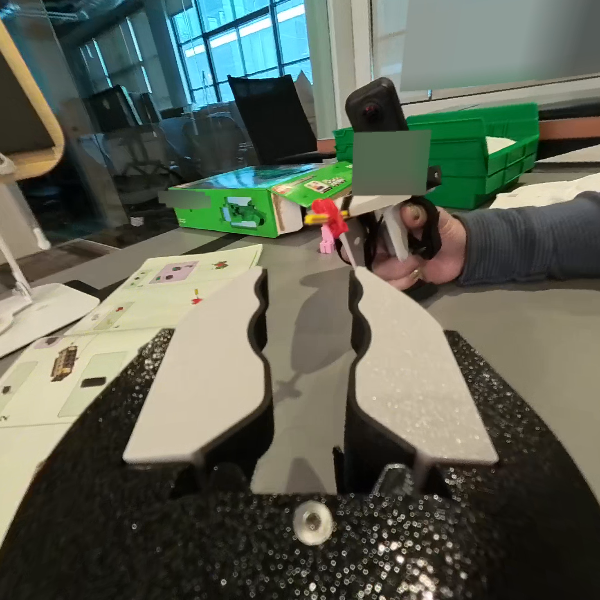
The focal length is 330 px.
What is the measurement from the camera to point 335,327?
0.287m

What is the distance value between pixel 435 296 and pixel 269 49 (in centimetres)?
558.3

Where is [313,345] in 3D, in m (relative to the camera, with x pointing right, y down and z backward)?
(0.011, 0.037, -0.270)

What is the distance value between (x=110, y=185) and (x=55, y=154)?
11.923 feet

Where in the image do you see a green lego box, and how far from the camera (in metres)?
(252,205), 0.506 metres

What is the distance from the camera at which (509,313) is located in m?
0.267

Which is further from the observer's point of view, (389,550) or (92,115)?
(92,115)

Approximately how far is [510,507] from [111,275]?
53.1 centimetres

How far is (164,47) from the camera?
16.008 ft

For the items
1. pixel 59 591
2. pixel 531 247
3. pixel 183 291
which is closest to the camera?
pixel 59 591

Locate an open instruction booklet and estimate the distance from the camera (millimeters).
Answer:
(171, 292), 397 millimeters

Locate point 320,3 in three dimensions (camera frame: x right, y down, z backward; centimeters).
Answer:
(23.6, -330.1, -359.5)

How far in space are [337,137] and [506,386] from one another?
0.634 m

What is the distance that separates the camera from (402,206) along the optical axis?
0.747 feet

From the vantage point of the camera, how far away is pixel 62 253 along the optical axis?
312.0 centimetres

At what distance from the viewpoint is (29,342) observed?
33.9 cm

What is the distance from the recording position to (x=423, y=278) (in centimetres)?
31.4

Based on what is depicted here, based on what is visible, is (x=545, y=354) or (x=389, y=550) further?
(x=545, y=354)

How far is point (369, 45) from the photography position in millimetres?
3749
